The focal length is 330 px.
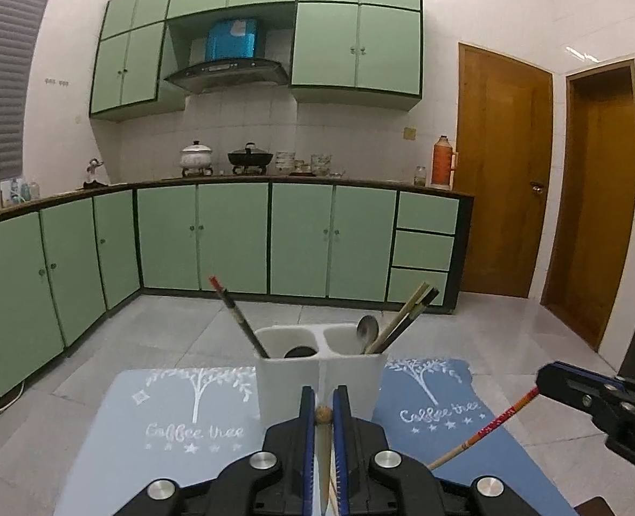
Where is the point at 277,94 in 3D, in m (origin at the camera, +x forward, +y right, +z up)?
(2.258, -0.298, 1.236)

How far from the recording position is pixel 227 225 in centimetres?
197.5

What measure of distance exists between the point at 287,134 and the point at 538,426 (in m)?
2.347

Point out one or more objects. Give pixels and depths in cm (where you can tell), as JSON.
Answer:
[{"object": "white holder", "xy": [321, 375], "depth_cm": 34.0}, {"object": "spoon", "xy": [367, 329], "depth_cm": 39.7}, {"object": "plain wooden chopstick", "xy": [323, 451]}, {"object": "light blue mat", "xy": [178, 461], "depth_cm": 30.1}, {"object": "tabletop", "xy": [107, 474], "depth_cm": 25.9}]

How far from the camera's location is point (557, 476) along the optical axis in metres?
0.721

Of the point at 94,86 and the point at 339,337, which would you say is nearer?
the point at 339,337

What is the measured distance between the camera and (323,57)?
176.1cm

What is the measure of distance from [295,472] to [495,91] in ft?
9.325

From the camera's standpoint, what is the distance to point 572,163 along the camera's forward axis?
6.650ft

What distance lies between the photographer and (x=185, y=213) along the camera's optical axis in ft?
6.470

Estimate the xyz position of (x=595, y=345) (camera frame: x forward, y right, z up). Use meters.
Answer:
(1.573, 1.865, -0.496)

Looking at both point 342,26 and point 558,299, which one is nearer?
point 342,26

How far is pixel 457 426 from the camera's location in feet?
1.258

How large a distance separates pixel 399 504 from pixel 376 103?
238.3 centimetres

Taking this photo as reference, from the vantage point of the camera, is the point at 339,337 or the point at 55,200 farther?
the point at 55,200

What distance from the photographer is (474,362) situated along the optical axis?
146.6 cm

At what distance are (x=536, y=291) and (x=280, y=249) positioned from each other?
2.197m

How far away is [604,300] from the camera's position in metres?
1.685
